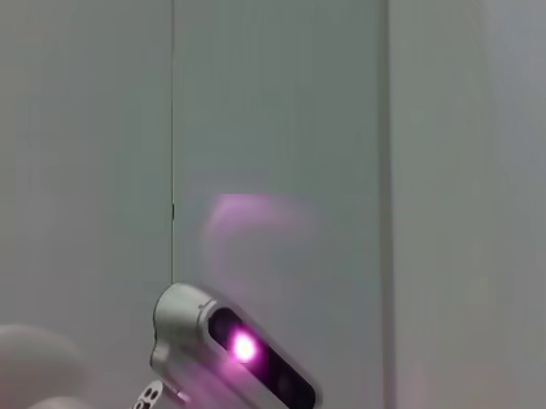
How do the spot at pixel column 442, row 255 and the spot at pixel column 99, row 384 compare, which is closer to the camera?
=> the spot at pixel column 442, row 255
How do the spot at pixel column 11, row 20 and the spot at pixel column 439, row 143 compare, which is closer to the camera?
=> the spot at pixel column 439, row 143
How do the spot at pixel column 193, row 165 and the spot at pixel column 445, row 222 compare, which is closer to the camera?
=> the spot at pixel column 445, row 222
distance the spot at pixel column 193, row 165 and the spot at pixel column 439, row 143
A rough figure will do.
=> 0.5 m
